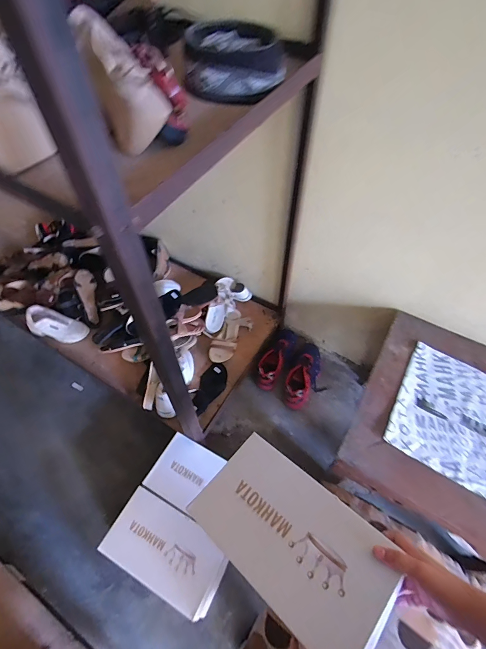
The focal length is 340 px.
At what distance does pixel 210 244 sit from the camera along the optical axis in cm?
129.6

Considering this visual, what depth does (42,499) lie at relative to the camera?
1.043 m

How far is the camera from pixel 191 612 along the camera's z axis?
765mm

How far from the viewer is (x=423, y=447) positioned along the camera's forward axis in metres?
0.786

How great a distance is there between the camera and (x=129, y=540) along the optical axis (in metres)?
0.841

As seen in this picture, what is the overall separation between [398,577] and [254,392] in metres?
0.865

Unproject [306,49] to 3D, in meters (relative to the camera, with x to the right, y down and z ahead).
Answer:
(0.127, -0.544, 0.669)

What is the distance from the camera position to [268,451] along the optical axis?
569 millimetres

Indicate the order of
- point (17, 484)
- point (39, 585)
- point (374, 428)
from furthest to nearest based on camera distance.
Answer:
point (17, 484), point (39, 585), point (374, 428)

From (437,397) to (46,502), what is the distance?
46.14 inches

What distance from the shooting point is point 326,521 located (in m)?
0.486

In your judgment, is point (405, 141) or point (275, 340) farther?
point (275, 340)

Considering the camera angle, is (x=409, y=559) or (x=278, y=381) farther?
(x=278, y=381)

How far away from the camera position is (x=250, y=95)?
572 mm

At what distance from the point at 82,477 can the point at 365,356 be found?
41.97 inches

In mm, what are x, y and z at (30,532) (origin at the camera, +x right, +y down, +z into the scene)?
(-619, 605, 985)

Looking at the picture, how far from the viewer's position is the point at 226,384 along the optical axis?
45.59 inches

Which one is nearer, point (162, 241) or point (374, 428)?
point (374, 428)

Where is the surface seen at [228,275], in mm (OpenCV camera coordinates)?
(-60, -199, 1362)

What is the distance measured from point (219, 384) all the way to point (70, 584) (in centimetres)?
68.0

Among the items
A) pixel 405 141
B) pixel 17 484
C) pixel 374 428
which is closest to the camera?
pixel 405 141

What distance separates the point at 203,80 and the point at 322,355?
3.438 ft

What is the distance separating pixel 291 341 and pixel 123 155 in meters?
1.007
